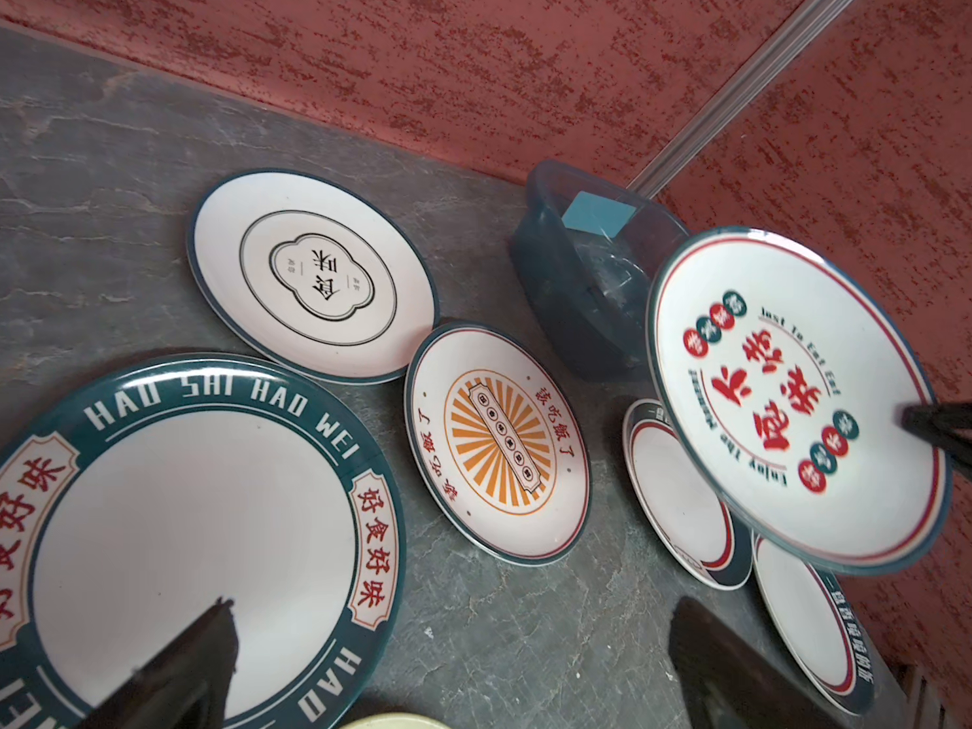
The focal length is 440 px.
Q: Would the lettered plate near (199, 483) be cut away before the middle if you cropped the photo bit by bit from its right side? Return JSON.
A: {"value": "no"}
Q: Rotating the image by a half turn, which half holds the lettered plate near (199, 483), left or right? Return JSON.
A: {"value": "right"}
